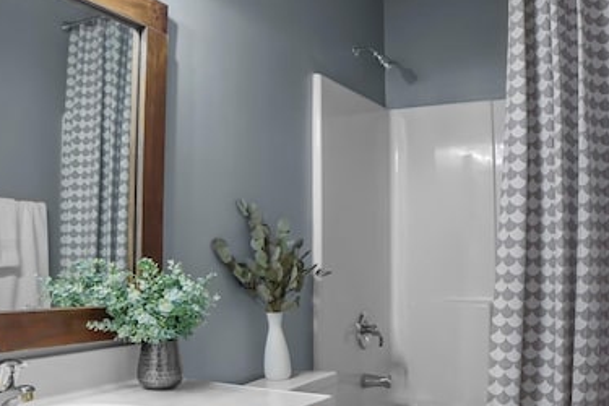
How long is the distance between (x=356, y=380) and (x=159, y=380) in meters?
1.44

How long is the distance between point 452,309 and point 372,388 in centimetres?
55

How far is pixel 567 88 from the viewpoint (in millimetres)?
2543

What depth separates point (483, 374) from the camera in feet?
10.2

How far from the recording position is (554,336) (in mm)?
2408

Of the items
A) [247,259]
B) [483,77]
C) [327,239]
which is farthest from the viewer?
[483,77]

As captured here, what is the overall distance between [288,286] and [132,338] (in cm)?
78

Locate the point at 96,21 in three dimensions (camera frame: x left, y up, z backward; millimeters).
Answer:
(519, 449, -1726)

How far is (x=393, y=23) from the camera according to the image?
3479 millimetres

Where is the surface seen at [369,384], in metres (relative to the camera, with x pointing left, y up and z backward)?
(-0.28, -0.79, -2.93)

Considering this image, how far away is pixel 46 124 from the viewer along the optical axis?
5.15 feet

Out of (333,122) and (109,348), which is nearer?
(109,348)

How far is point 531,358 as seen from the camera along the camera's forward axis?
8.17ft

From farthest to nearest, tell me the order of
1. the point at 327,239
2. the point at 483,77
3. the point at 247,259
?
the point at 483,77
the point at 327,239
the point at 247,259

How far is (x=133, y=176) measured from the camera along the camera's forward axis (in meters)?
1.80

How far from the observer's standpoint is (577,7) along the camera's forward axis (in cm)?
255

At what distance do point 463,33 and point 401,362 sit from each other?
1.60 metres

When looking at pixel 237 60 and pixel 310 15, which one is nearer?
pixel 237 60

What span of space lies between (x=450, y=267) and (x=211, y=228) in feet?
4.99

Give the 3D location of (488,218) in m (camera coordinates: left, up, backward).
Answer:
(-0.85, -0.08, -3.19)

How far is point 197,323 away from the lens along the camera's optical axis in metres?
1.67

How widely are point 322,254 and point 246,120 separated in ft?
2.18

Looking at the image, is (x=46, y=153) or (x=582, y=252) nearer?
(x=46, y=153)
